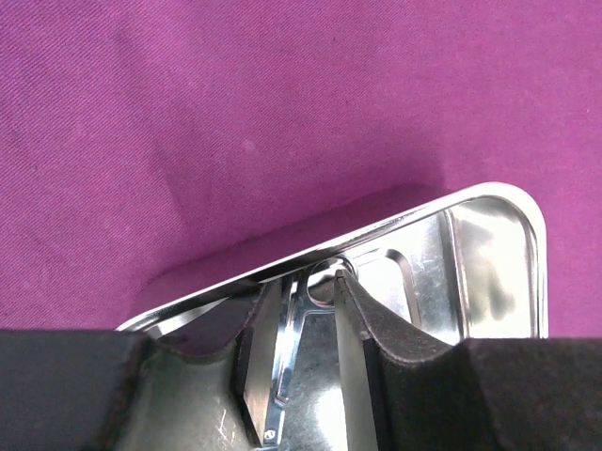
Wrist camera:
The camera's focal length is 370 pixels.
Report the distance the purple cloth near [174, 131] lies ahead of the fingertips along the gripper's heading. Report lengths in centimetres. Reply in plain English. 2.3 cm along the approach axis.
